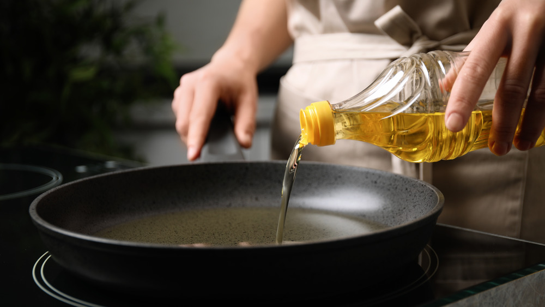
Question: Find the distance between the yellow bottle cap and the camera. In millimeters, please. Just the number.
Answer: 558

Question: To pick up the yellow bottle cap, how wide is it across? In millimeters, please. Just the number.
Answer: 32

